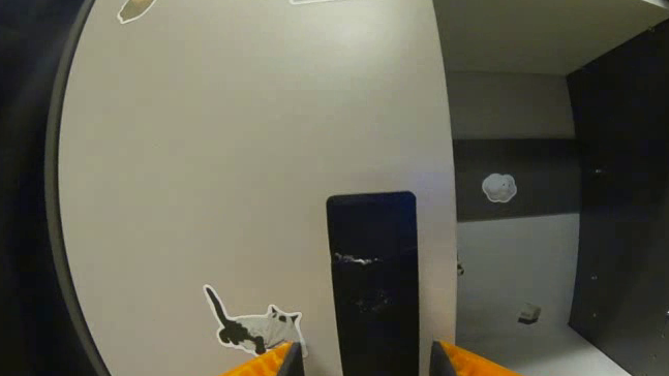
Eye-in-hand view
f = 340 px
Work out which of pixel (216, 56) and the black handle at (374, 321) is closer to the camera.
the black handle at (374, 321)
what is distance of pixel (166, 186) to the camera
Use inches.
6.3 inches
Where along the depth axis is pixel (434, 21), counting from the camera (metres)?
0.136 metres
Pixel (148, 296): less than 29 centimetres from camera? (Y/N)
Y
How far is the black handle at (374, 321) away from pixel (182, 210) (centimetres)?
11.3 centimetres
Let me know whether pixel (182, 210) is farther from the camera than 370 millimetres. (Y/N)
N
